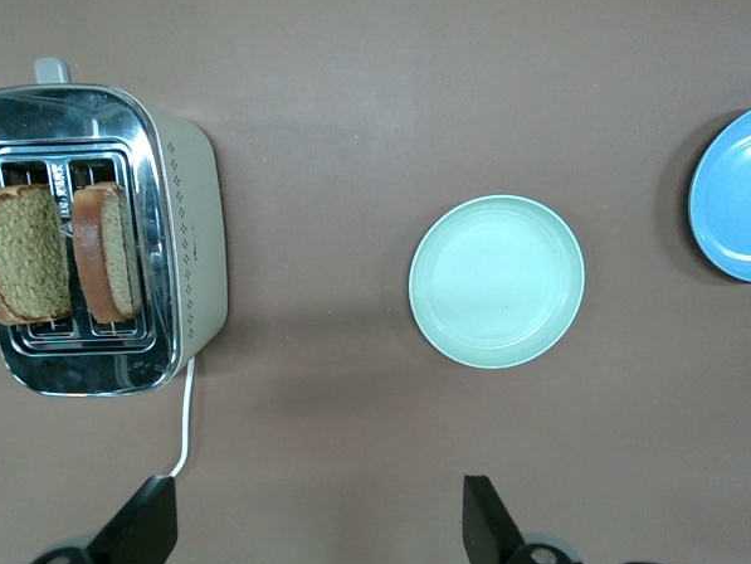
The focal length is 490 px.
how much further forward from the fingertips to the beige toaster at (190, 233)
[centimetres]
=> Still 27.9 centimetres.
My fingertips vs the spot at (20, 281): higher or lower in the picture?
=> In the picture, the fingertips appear lower than the spot at (20, 281).
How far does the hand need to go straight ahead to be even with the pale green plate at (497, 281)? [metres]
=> Approximately 0.409 metres.
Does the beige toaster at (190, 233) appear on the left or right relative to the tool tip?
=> I'm going with left.
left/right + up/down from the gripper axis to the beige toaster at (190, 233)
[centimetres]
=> In the tool frame, pointing the fingers straight at the beige toaster at (190, 233) calls for a shift of 13.5 centimetres to the left and 9.9 centimetres up.
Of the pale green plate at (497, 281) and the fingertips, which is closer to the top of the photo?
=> The pale green plate at (497, 281) is closer to the top edge than the fingertips.
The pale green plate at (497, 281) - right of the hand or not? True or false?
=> True.
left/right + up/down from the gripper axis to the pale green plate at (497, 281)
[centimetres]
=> Shift 17.8 centimetres to the right and 5.0 centimetres up.
